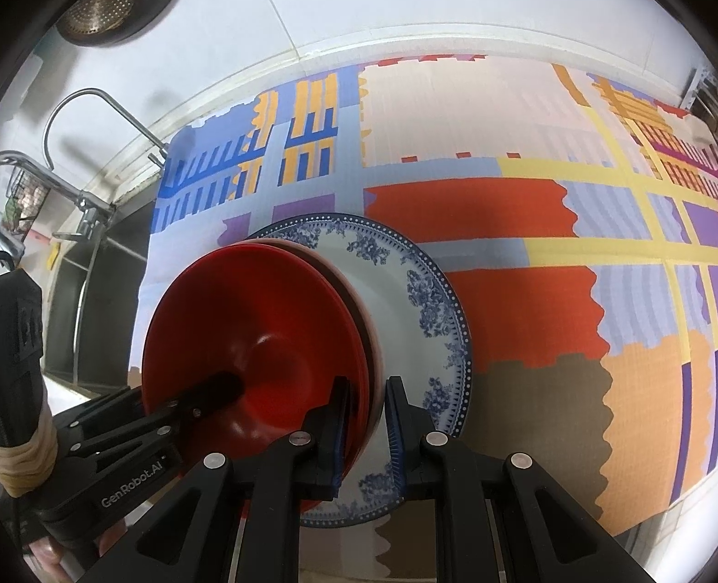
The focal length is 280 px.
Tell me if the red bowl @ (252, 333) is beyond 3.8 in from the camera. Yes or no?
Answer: Yes.
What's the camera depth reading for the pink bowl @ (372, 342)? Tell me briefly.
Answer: 4.2 in or so.
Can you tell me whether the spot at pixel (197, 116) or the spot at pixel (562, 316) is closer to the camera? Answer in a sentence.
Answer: The spot at pixel (562, 316) is closest.
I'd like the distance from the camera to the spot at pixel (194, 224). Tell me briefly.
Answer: Estimated at 11.2 in.
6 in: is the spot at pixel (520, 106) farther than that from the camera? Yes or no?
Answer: Yes.
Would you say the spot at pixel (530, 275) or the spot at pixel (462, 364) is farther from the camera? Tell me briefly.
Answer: The spot at pixel (530, 275).
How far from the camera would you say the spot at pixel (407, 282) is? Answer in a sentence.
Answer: The spot at pixel (407, 282) sits about 6.9 in away.
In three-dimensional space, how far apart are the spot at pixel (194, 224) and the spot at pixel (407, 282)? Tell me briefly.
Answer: Estimated: 10.1 in.
